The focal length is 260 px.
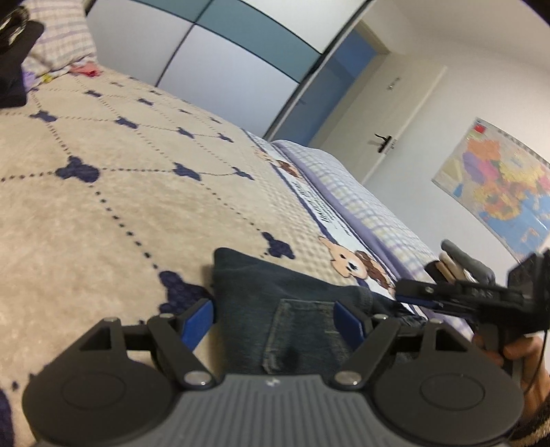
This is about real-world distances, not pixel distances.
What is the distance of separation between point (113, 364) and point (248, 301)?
0.141 meters

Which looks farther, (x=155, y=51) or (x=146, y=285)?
(x=155, y=51)

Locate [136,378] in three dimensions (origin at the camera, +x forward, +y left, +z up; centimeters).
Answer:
(5.4, 3.6, -3.6)

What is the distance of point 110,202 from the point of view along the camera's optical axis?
0.240 meters

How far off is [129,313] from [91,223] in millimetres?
104

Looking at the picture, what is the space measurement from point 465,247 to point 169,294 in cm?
183.6

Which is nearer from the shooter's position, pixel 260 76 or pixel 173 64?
pixel 173 64

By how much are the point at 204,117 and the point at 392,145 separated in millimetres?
1673

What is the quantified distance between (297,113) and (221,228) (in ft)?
11.176

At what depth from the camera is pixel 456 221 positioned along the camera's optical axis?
147.4 centimetres

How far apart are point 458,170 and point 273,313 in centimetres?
199.8

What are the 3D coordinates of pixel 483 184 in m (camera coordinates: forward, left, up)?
(1.325, -1.484, 0.409)

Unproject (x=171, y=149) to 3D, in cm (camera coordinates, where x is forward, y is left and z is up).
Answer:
(47.8, 21.0, 19.2)

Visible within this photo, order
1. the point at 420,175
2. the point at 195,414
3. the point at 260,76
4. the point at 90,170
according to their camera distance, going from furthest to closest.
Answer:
the point at 420,175 → the point at 260,76 → the point at 90,170 → the point at 195,414

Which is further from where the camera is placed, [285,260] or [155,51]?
[155,51]

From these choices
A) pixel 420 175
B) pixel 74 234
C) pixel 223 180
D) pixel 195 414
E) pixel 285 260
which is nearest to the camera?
pixel 195 414

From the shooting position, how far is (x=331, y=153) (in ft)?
8.029

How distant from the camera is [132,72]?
1197mm

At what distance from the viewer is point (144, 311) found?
0.175 metres

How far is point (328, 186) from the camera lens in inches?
39.57

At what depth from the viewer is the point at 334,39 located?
56.13 inches

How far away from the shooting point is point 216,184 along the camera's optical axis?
0.463 m

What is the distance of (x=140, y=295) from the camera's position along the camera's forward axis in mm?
183
